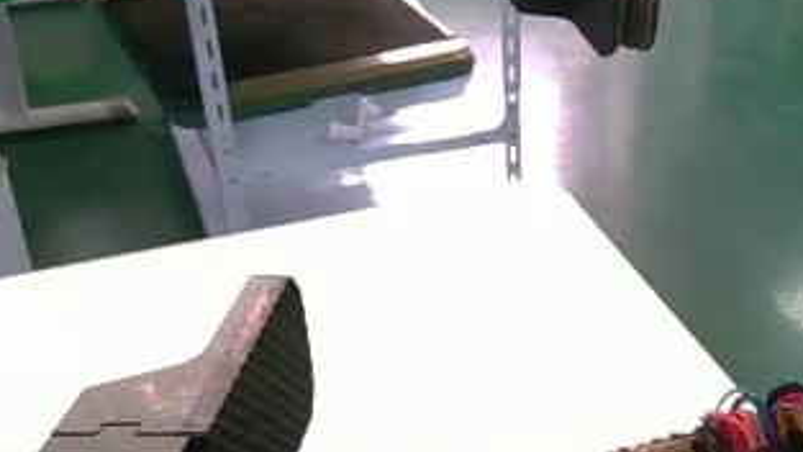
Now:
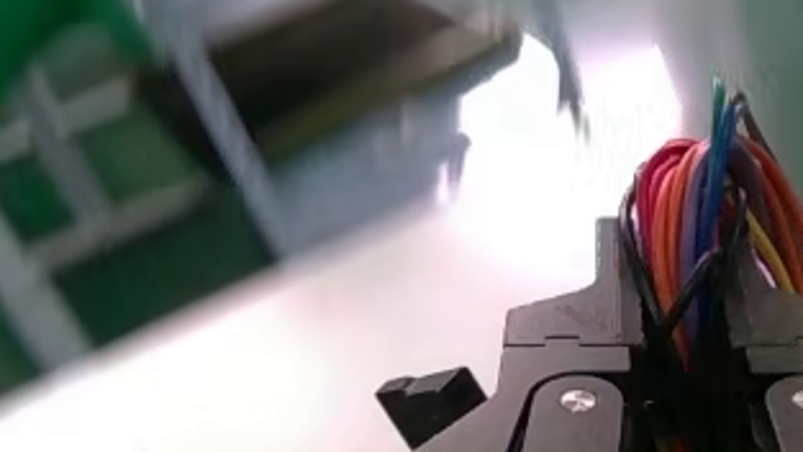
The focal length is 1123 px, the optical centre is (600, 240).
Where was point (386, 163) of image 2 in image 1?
[336, 139]
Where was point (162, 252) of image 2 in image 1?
[70, 155]
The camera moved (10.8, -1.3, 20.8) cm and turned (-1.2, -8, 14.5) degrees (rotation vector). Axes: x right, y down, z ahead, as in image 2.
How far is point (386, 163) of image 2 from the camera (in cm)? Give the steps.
Same point in image 1: (336, 139)
Lens distortion: small
Without the rotation = (336, 139) rotated by (1.2, 8, -14.5) degrees = (476, 167)
Shift in x = 476 − 386 = 90 px
Pixels from centre = 476 − 600 = -124 px
Depth = (focal length × move right − pixels from centre × move ahead) ÷ shift = (1123 × 10.8 − (-124) × 20.8) ÷ 90 = (12128.4 − (-2579.2)) ÷ 90 = 14707.6 ÷ 90 = 163.4 cm
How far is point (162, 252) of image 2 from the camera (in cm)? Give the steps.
Same point in image 1: (70, 155)
Lens distortion: small
Without the rotation = (70, 155) rotated by (1.2, 8, -14.5) degrees = (242, 246)
Shift in x = 242 − 162 = 80 px
Pixels from centre = 242 − 600 = -358 px
Depth = (focal length × move right − pixels from centre × move ahead) ÷ shift = (1123 × 10.8 − (-358) × 20.8) ÷ 80 = (12128.4 − (-7446.4)) ÷ 80 = 19574.8 ÷ 80 = 244.7 cm
